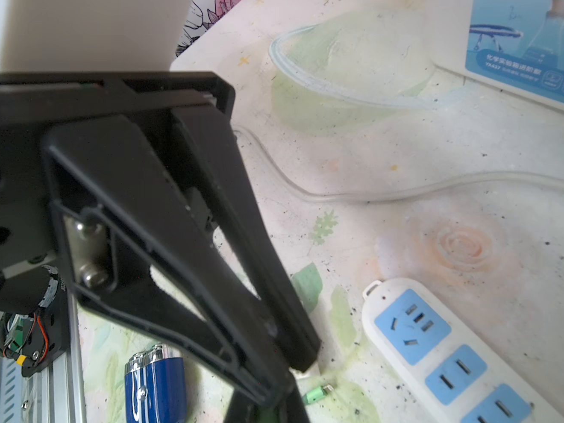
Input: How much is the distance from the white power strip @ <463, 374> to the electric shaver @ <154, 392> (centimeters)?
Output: 23.2 centimeters
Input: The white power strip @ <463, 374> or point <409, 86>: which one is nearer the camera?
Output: the white power strip @ <463, 374>
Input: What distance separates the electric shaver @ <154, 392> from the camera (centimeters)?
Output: 23.6 centimeters
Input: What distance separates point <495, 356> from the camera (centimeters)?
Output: 17.4 centimeters
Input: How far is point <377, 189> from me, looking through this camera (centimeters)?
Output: 27.7 centimeters
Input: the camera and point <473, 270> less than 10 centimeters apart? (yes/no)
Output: no
